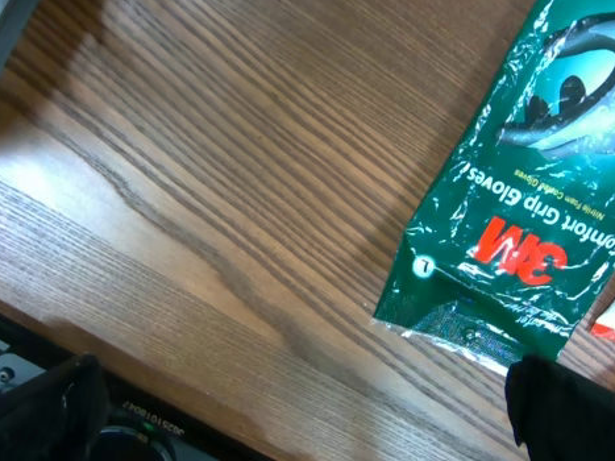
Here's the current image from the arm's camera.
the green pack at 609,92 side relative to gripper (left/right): Right.
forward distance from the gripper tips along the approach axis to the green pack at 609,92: 17 centimetres.
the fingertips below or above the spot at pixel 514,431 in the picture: Above.
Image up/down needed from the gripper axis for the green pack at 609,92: Up.
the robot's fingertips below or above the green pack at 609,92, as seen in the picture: Below.
